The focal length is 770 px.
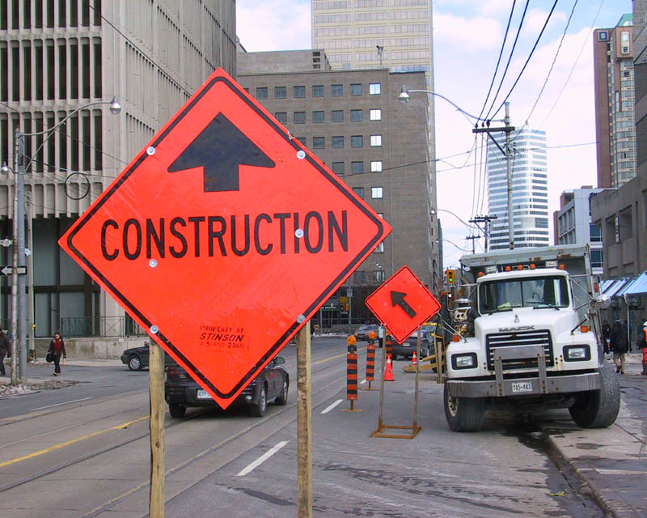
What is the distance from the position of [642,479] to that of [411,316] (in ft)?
19.9

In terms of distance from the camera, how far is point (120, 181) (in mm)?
4016

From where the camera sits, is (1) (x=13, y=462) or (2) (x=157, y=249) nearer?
(2) (x=157, y=249)

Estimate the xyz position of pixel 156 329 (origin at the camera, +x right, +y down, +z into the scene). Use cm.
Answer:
(-85, 36, 390)

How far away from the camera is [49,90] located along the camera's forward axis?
47.7 meters

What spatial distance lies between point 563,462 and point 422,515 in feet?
12.1

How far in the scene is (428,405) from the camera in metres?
18.1

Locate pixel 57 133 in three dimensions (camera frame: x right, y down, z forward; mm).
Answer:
(-16437, -7781, 47406)

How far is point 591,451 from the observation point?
431 inches

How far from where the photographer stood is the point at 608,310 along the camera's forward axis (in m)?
51.4

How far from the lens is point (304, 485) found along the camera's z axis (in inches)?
153

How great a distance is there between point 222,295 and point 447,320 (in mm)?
22198

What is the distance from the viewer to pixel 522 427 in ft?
47.6

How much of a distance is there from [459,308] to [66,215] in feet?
122

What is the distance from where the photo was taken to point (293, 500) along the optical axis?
26.9 ft

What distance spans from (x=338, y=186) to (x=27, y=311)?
4769cm

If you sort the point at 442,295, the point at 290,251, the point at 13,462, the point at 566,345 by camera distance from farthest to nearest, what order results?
1. the point at 442,295
2. the point at 566,345
3. the point at 13,462
4. the point at 290,251

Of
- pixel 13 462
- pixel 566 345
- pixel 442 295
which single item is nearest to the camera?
pixel 13 462

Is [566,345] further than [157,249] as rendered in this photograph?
Yes

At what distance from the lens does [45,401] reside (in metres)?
21.1

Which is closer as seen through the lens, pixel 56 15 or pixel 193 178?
pixel 193 178

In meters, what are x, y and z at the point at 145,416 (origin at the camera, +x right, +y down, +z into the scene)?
(-3.69, 3.26, 15.86)

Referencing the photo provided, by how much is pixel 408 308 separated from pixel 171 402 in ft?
16.6
